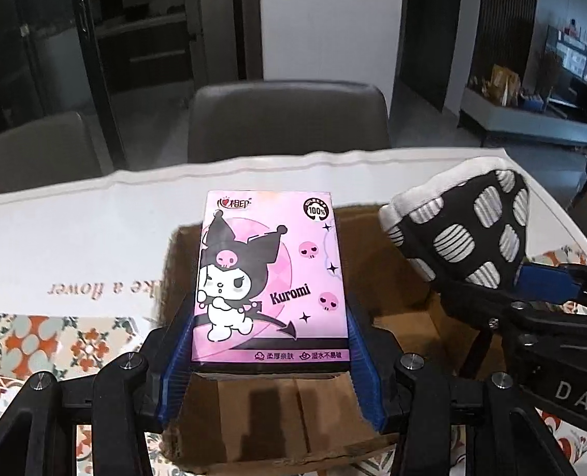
I need the depth offset of the open cardboard box located at 274,427 relative to the pink tissue pack located at 272,277, please. Give it in centimeters. Digits only.

12.9

Find the depth of the black pot holder located at 465,225. Give it in centimeters. Digits only.

12.4

Could you estimate how far point 332,167 is from the camera? Give it in centimeters. Digits only.

51.6

Does point 364,356 or point 421,162 sit farther from the camera?

point 421,162

At what distance from the camera does point 377,314 appear? Give it in centimeters. Digits only.

30.8

Looking at this photo, what's the depth of point 123,65? Give it in centimeters. Digits only.

253.0

